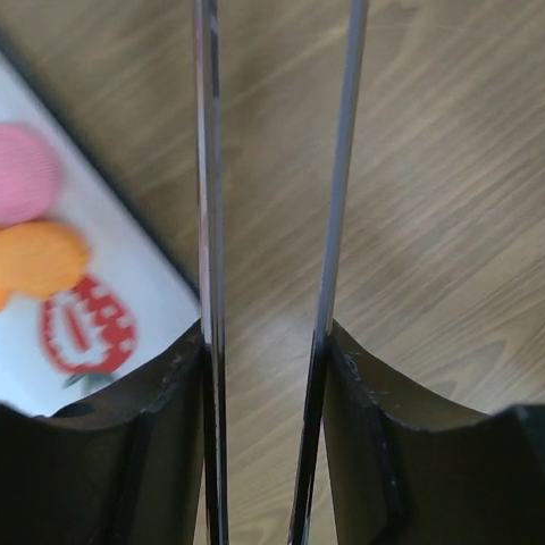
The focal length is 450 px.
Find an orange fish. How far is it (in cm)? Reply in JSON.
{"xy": [38, 260], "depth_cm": 19.5}
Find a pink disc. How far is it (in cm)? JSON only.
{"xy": [8, 167], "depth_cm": 19.5}
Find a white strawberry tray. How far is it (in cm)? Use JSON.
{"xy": [33, 357], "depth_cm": 21.9}
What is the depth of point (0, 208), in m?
0.199
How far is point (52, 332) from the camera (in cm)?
21.8
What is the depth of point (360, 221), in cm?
22.6
